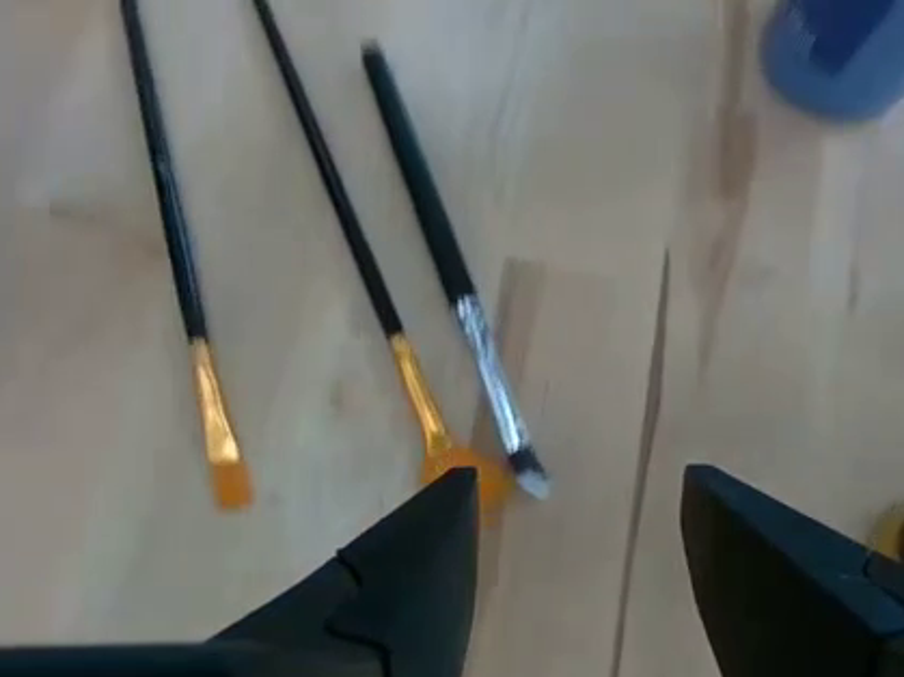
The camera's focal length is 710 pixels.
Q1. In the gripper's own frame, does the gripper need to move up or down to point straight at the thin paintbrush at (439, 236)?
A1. up

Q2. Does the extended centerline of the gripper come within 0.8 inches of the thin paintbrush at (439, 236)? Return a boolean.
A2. false

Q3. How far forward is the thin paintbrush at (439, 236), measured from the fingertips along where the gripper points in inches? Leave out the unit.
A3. 3.8

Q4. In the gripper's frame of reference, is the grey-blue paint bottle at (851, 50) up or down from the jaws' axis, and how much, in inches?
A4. 2.9 up

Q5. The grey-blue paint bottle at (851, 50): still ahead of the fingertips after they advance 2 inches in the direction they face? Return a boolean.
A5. true

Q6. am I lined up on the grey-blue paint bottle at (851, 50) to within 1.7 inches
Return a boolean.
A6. false

